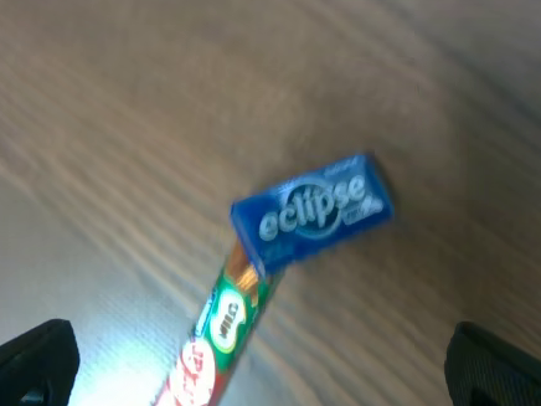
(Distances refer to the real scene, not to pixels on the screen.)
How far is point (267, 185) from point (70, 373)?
15.9 centimetres

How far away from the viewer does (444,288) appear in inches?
8.87

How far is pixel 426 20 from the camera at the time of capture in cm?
25.5

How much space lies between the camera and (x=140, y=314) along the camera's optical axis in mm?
226

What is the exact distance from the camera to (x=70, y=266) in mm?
232

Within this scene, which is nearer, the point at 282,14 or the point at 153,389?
the point at 153,389

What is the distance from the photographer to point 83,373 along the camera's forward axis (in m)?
0.222

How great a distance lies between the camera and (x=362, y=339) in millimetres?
221

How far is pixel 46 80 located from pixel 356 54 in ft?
0.655

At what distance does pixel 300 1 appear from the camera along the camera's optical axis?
0.853 ft

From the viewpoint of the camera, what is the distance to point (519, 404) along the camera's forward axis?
72 mm

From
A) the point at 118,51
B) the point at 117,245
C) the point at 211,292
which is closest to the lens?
the point at 211,292

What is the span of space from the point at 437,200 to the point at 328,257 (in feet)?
0.234

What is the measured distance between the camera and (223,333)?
205 millimetres

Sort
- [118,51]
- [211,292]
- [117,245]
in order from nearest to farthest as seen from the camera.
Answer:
[211,292] < [117,245] < [118,51]

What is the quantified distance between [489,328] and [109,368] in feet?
0.688

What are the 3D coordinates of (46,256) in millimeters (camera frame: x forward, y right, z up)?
(234, -133, -32)

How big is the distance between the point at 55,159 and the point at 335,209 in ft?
0.570

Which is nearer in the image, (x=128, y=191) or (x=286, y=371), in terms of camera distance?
(x=286, y=371)

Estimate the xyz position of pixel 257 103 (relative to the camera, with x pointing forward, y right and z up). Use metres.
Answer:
(0.248, -0.008, 0.061)

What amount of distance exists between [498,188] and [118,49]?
24.9 centimetres

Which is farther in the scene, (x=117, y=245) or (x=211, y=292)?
(x=117, y=245)

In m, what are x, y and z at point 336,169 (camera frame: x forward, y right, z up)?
(0.211, 0.034, 0.017)
